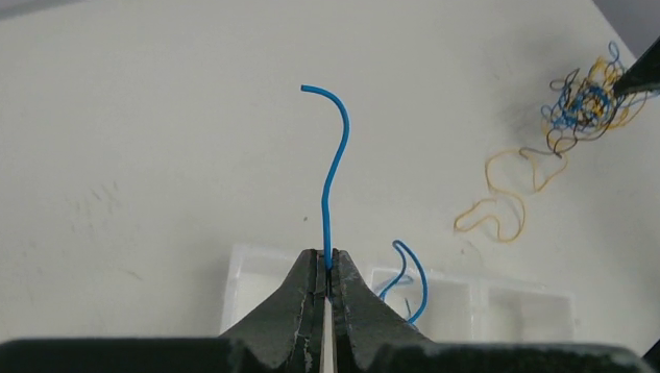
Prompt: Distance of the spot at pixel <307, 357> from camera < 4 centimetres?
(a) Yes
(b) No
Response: (b)

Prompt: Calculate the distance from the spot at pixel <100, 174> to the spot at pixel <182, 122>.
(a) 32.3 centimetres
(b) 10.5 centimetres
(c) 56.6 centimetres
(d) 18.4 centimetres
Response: (b)

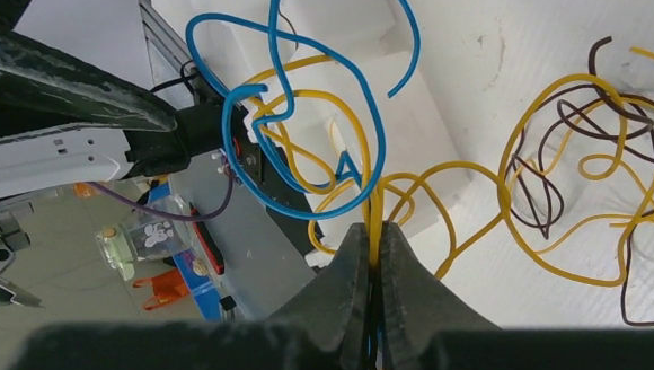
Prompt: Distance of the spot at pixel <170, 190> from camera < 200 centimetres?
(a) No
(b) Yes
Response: (b)

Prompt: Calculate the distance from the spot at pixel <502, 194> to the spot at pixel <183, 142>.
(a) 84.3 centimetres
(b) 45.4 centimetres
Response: (b)

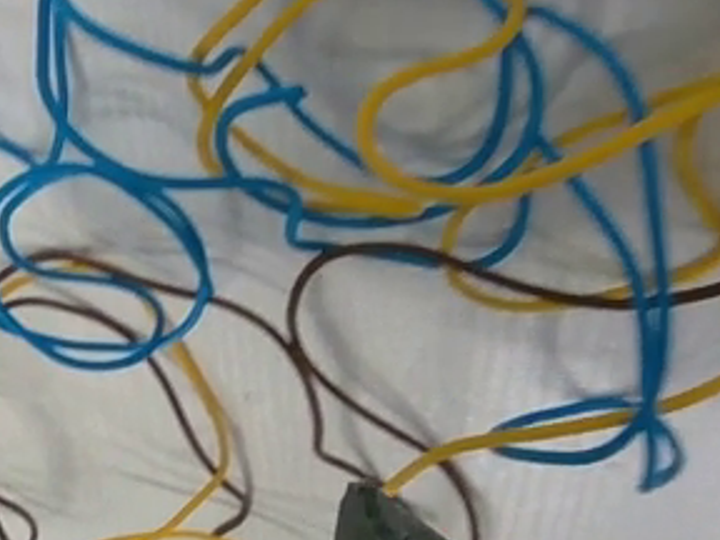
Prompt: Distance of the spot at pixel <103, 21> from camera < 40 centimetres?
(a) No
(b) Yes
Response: (b)

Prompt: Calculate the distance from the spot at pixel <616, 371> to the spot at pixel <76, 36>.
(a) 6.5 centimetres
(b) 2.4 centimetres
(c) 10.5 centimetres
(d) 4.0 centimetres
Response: (c)

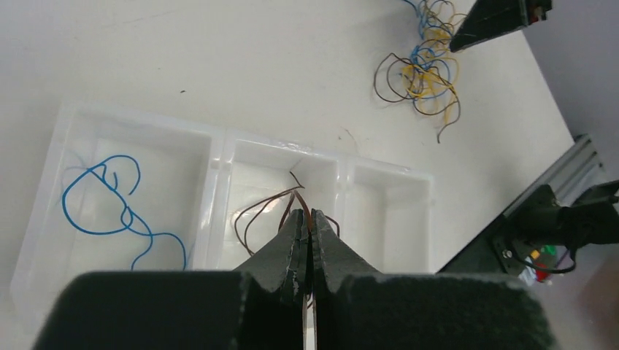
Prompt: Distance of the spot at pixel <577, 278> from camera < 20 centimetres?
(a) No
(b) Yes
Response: (a)

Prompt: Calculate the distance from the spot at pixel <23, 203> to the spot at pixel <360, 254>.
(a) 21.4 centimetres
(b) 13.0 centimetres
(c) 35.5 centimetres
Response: (c)

